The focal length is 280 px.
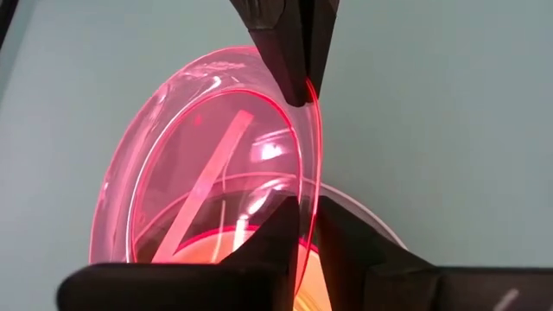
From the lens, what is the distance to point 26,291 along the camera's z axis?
0.854 ft

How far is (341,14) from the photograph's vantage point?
269 millimetres

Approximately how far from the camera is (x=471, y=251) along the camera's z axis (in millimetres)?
206

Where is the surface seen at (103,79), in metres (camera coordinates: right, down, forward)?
(-0.192, -0.086, 0.303)

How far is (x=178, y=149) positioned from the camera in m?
0.178

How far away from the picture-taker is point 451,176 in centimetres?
22.0

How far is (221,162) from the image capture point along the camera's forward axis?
0.563ft

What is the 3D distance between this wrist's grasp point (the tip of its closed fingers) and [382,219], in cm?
13.6

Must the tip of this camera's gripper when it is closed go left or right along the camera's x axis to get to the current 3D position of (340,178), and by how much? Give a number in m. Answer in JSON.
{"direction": "right", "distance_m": 0.041}

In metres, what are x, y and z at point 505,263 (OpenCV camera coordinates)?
(0.164, 0.077, 0.201)

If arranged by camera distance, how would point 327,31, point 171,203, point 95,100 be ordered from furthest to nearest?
point 95,100, point 171,203, point 327,31

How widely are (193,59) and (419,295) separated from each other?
297 millimetres

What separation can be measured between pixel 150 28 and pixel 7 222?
24.9 cm

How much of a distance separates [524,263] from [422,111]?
5.20 inches

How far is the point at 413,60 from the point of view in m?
0.247

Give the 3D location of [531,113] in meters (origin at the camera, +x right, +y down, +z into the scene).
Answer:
(0.201, -0.036, 0.221)

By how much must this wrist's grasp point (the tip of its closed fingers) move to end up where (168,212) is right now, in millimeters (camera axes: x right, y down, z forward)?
(-80, 15, 68)

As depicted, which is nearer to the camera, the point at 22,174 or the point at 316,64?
the point at 316,64

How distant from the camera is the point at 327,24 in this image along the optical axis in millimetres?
101

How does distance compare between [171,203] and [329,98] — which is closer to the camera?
[171,203]

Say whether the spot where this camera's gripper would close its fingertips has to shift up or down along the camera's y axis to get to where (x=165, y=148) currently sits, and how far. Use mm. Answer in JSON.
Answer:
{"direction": "up", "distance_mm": 26}

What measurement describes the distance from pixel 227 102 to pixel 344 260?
123 mm

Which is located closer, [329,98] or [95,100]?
[329,98]

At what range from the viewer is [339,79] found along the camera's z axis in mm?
255

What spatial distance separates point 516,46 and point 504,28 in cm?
2.0

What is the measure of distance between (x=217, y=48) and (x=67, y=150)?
0.619 ft

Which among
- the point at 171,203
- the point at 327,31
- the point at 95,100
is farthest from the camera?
the point at 95,100
